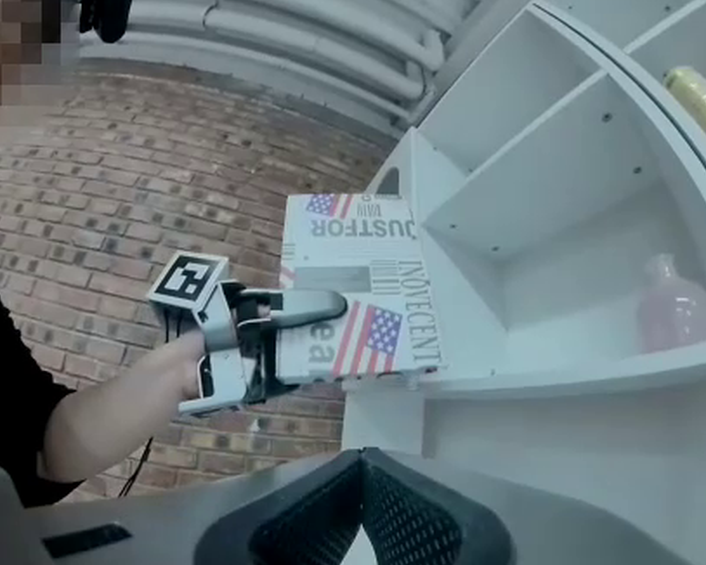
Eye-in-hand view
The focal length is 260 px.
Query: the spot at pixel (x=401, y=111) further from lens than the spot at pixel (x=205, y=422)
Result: yes
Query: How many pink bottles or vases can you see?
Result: Just one.
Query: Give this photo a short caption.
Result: A hand-worn gripper holds a newsprint-patterned item with American flags beside a white shelf.
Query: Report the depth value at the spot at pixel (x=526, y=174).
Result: That's 35.6 centimeters.
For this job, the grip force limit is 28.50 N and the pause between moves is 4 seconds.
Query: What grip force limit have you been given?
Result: My grip force limit is 28.50 N.
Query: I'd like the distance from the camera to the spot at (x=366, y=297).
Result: 27.6 centimeters or so.
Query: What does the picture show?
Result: It shows a person's arm with a gripper device holding a rectangular item printed with text and flags, next to white shelves with a pinkish bottle on one, above a brick-patterned floor.
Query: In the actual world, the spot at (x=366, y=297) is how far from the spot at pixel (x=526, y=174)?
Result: It comes to 32.4 centimeters.
